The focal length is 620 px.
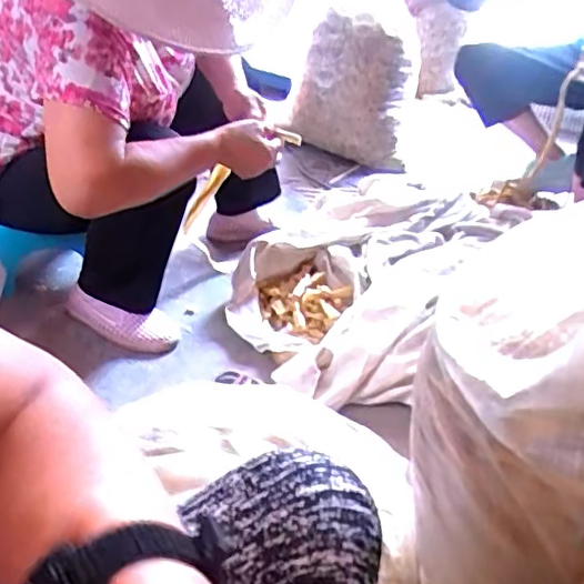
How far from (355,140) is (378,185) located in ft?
1.073

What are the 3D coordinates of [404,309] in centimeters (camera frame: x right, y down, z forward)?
(18.2, 2.8, 99.9)

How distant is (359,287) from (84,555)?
2.866 ft

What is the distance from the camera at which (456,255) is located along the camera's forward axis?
3.706 feet

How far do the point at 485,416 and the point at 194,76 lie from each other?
905 millimetres

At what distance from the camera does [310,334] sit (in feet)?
3.473

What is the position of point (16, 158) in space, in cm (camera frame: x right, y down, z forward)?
(-43.1, -20.9, 96.5)

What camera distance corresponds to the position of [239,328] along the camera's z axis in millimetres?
1087

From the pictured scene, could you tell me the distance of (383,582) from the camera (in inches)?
24.14

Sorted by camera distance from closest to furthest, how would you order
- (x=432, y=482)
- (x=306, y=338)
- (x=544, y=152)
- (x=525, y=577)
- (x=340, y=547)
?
(x=340, y=547) < (x=525, y=577) < (x=432, y=482) < (x=306, y=338) < (x=544, y=152)

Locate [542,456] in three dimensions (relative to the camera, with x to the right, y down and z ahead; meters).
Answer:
(0.153, 0.101, 0.377)

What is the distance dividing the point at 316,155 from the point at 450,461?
1.407 metres

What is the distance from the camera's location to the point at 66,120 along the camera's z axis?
30.34 inches

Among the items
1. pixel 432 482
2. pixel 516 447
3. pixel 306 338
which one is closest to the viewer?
pixel 516 447

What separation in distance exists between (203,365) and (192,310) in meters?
0.149

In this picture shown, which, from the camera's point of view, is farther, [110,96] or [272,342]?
[272,342]

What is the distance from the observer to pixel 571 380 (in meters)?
0.341

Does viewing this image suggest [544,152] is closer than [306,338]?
No

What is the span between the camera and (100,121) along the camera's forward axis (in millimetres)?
754

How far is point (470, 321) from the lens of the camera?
0.461m

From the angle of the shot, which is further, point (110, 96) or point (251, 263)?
point (251, 263)

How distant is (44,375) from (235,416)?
1.681 ft

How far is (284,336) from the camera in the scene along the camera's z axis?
1.069m
